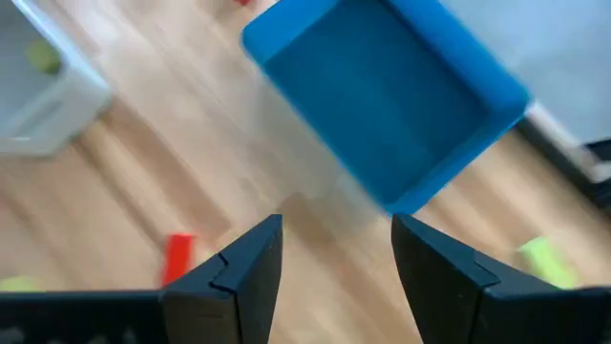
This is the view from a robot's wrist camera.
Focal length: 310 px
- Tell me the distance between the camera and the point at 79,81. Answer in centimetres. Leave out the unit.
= 31.9
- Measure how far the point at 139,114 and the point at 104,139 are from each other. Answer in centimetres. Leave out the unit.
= 5.2
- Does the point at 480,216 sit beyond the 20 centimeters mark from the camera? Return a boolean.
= True
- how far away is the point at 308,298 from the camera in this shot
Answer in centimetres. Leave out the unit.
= 35.3
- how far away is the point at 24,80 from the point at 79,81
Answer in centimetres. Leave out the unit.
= 13.8
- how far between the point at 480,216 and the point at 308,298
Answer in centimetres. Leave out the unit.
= 22.1
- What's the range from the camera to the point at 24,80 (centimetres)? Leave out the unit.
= 38.5
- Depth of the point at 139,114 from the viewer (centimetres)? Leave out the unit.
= 37.9
